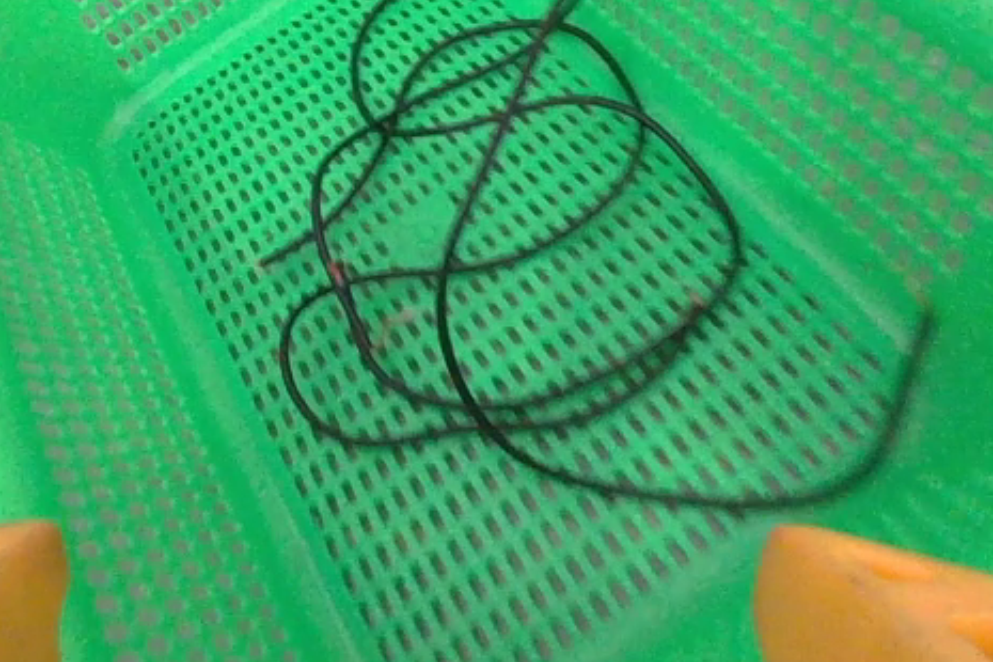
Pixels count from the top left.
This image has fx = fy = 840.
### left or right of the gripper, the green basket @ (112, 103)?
Left.

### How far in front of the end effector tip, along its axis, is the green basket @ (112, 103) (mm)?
295 mm.

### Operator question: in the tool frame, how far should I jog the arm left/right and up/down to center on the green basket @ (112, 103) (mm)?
Left by 135 mm / down by 31 mm.

